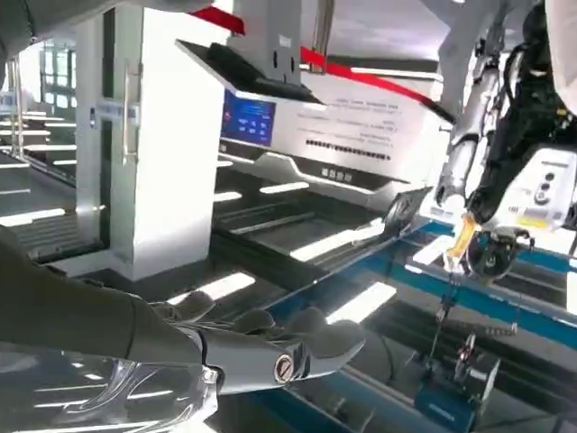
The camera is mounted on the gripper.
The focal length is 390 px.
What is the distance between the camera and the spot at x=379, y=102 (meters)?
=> The depth is 7.00 meters.
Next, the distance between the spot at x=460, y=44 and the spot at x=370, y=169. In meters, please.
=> Best guess: 4.29 meters.
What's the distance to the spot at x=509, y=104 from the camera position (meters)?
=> Approximately 1.64 meters.
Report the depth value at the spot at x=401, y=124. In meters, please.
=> 6.86 meters or so.
